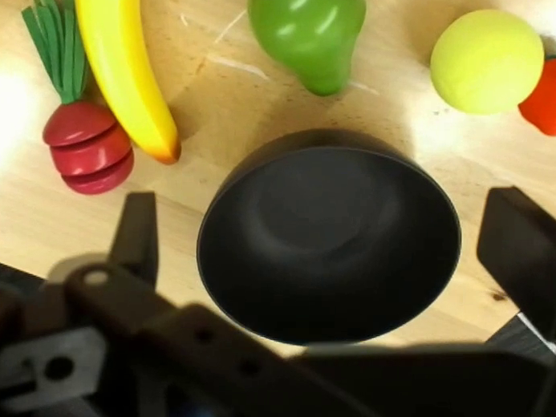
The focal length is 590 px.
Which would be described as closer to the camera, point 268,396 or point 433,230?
point 268,396

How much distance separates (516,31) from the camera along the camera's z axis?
0.327m

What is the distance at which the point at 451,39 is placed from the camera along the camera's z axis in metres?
0.341

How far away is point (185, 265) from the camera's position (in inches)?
18.15

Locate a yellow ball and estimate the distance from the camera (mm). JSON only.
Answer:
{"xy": [486, 62], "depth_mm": 330}

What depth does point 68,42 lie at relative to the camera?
0.346 metres

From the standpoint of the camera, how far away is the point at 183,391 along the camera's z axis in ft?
0.276

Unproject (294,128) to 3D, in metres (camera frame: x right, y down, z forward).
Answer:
(0.010, -0.054, 0.402)

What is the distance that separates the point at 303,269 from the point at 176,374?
369mm

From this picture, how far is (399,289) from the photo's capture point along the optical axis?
16.82 inches

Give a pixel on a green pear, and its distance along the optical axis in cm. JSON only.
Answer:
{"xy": [308, 9], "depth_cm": 28.9}

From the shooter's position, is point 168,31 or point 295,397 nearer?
point 295,397

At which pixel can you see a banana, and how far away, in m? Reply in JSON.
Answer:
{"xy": [111, 33], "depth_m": 0.320}

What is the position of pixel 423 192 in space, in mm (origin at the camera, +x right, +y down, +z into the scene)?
(93, -10, 387)

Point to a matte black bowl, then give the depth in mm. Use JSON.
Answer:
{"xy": [328, 249], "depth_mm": 448}

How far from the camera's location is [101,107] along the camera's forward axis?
36.6 centimetres

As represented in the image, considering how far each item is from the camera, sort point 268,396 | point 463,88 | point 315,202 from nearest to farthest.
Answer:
point 268,396 → point 463,88 → point 315,202

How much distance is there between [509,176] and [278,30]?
0.213m

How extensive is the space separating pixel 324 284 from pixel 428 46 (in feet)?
0.606

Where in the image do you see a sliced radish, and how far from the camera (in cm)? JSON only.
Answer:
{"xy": [89, 151], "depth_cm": 35.5}

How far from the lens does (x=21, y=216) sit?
1.435 ft

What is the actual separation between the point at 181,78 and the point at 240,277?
14.6 centimetres
